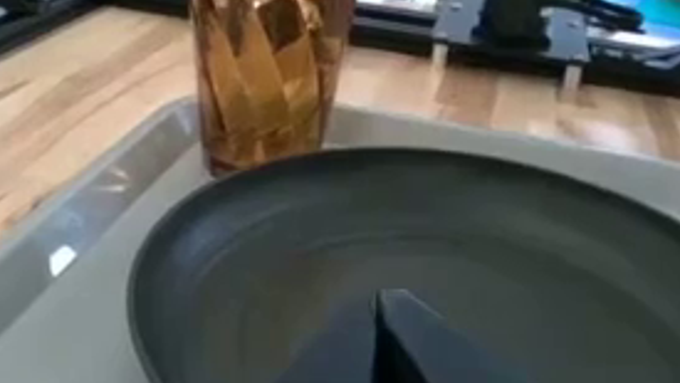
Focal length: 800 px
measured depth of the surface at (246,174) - 359 mm
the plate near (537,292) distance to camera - 354 mm
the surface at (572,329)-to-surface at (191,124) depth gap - 157 mm
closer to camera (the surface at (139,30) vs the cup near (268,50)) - the cup near (268,50)
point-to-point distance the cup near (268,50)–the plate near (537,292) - 181 mm
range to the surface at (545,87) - 661 mm
